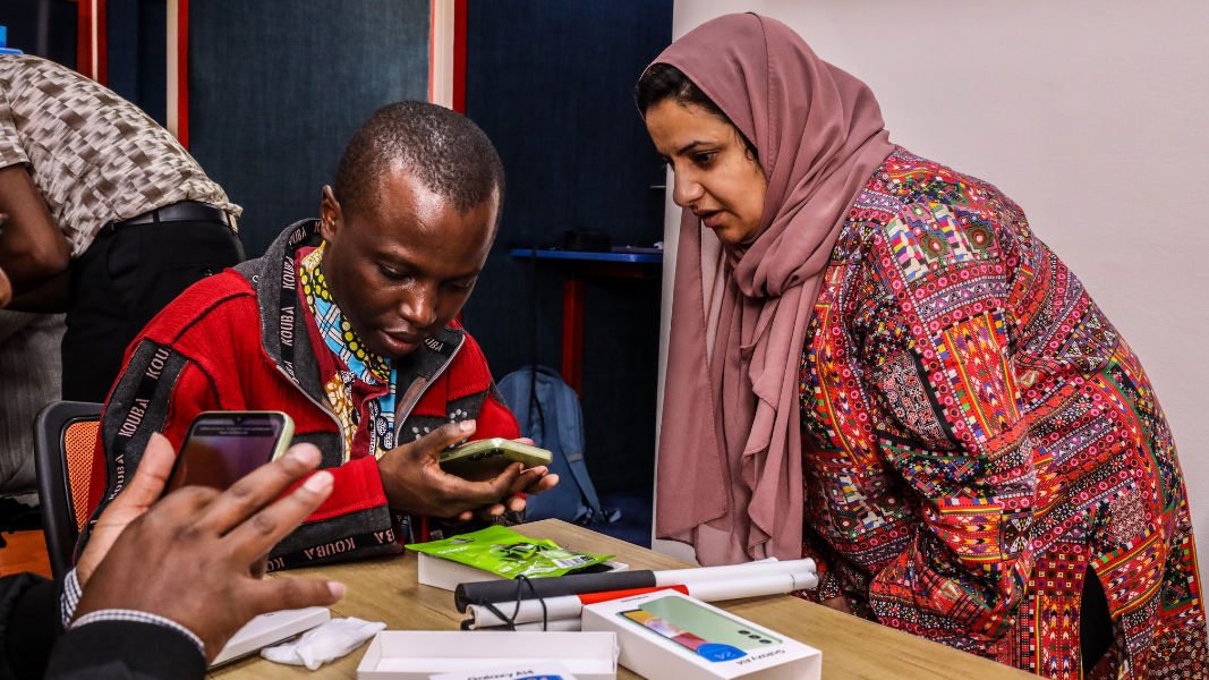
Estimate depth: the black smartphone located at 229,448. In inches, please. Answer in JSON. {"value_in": 30.2}
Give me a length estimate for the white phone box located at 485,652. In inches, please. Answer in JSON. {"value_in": 6.9}
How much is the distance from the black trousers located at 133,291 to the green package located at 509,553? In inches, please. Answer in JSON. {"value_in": 35.6}
